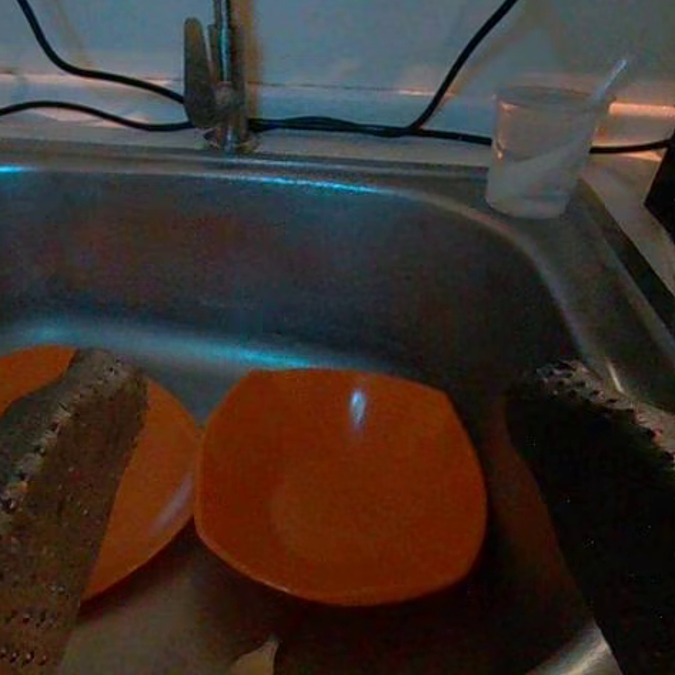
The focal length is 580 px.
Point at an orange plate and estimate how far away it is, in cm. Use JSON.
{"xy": [340, 485], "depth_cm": 39.4}
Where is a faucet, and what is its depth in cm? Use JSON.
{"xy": [214, 72], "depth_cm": 40.2}
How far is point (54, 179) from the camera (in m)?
0.44
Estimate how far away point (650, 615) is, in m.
0.07
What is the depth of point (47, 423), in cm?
7.0
